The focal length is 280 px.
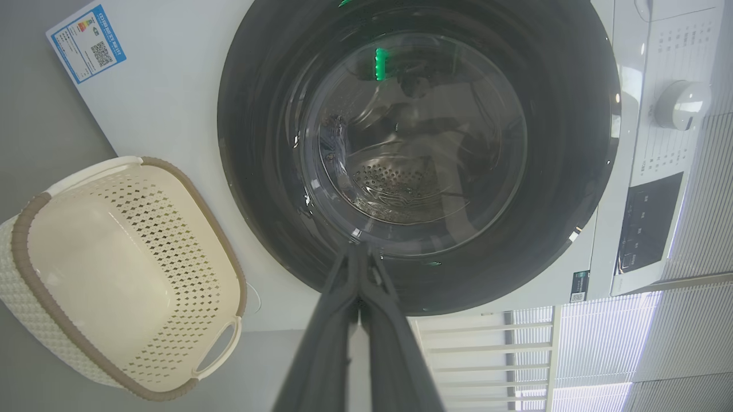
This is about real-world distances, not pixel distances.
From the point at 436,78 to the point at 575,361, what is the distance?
6.177 feet

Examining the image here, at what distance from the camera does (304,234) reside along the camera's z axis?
1.392 ft

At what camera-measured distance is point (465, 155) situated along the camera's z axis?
0.378 m

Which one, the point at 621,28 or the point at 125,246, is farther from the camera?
the point at 125,246

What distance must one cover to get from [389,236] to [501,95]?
248 millimetres

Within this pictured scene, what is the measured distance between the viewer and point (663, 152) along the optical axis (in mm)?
342

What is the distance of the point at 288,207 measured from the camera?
406mm

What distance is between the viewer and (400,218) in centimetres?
44.1

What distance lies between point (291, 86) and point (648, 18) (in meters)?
0.402

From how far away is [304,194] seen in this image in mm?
412

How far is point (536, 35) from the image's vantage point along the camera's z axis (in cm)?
27.8

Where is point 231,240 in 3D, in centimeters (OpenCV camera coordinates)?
(-24.3, 3.3, 48.6)

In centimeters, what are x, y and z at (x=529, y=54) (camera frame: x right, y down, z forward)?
(17.0, -17.8, 29.1)

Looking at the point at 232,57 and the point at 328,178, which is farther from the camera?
the point at 328,178

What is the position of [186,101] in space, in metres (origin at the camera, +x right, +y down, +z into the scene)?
(-0.256, -0.167, 0.378)

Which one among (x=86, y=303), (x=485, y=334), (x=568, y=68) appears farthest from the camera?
(x=485, y=334)

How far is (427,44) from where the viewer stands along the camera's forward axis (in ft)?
1.051

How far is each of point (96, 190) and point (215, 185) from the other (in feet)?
0.541

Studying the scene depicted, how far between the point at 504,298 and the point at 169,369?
21.10 inches

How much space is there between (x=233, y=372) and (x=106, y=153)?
1.668 feet

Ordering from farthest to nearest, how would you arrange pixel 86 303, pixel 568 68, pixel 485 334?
pixel 485 334
pixel 86 303
pixel 568 68

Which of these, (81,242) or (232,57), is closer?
(232,57)

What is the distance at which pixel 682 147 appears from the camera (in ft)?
1.116
